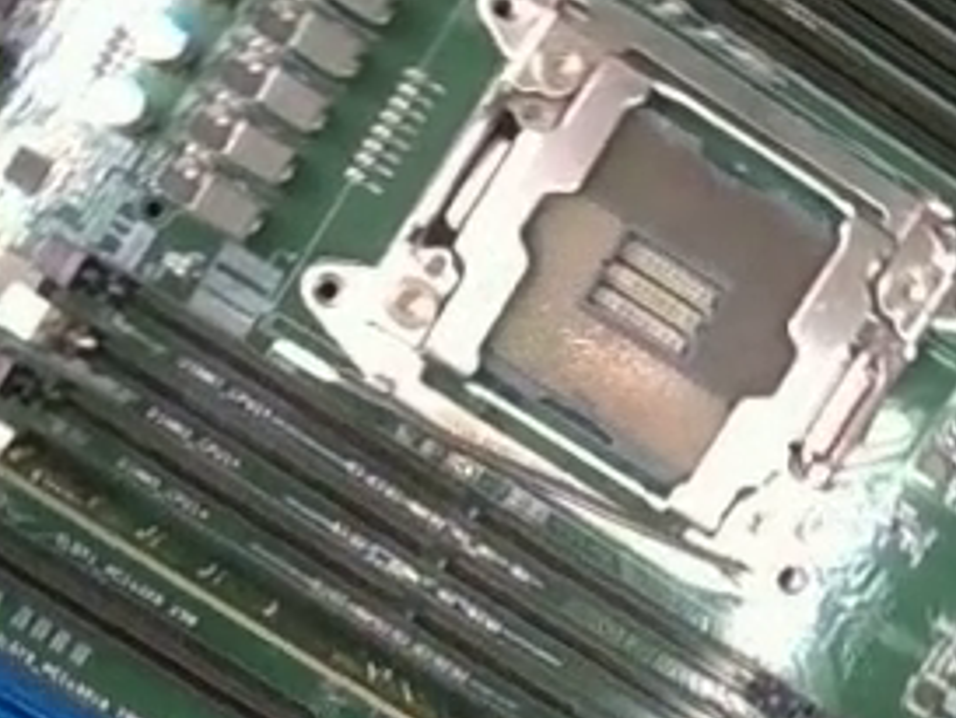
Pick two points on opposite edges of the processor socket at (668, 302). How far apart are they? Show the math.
True span ≈ 8.4 cm
Edge pixels: (447, 161), (863, 427)
Apparent span = √((863 - 447)² + (427 - 161)²) = 494 px
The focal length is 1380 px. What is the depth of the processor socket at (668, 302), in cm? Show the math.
Distance = focal length · true span / apparent span = 1380 · 8.4 / 494 = 23.5 cm
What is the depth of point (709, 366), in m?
0.235
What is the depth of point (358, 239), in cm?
23.5
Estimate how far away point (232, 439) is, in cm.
23.4
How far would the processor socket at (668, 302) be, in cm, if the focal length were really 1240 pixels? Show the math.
Distance = focal length · true span / apparent span = 1240 · 8.4 / 494 = 21.1 cm
